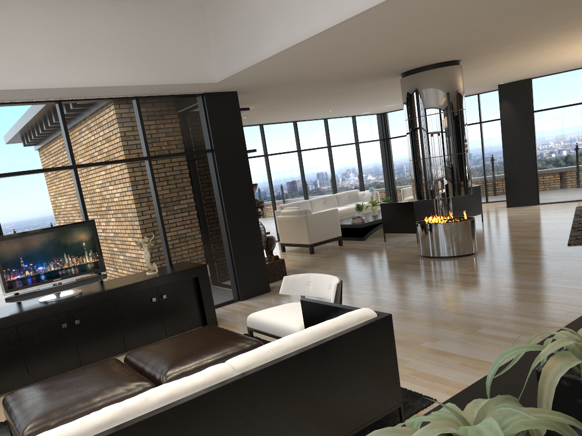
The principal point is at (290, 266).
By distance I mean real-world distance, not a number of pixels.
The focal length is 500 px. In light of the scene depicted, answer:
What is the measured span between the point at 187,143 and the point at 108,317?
7.99 ft

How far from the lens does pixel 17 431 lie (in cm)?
291

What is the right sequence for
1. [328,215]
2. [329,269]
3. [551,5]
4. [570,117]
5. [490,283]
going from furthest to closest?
[570,117], [328,215], [329,269], [490,283], [551,5]

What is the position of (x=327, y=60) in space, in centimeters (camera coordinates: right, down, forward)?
(40, -226, 550)

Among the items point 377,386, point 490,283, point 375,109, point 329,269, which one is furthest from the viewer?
point 375,109

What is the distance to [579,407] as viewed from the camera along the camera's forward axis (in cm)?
89

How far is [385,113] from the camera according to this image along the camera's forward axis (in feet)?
45.0

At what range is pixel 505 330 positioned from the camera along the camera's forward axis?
436cm

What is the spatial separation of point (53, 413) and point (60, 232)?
2572mm

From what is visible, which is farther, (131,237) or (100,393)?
(131,237)

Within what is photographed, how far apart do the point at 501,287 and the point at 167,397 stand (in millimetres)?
4492

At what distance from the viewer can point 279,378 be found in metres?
2.44

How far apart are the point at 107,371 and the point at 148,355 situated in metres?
0.33

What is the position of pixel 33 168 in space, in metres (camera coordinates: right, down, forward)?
(-2.72, -1.03, 5.30)

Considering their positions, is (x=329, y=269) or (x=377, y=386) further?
(x=329, y=269)

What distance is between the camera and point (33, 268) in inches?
194

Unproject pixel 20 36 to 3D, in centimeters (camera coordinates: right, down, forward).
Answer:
(-247, -210, 458)

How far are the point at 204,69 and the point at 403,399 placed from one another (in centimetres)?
425

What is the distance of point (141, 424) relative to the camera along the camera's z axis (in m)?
2.04

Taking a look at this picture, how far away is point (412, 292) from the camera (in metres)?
5.96

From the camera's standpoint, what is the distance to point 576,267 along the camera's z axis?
590 cm

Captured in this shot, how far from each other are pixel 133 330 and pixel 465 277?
3974mm

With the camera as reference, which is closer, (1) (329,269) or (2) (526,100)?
(1) (329,269)
